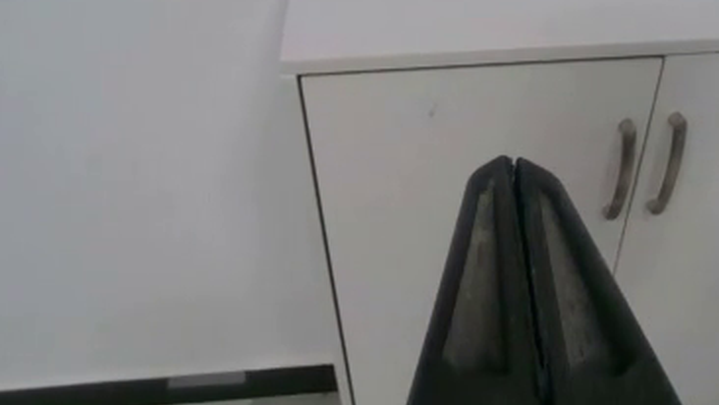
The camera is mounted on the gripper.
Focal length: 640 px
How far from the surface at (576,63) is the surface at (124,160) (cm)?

Roughly 56.0 centimetres in a straight line.

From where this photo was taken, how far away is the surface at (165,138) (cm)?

Approximately 77.5 centimetres.

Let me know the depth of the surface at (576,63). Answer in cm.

42.4 centimetres from the camera.

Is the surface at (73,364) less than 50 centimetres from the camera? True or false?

False.

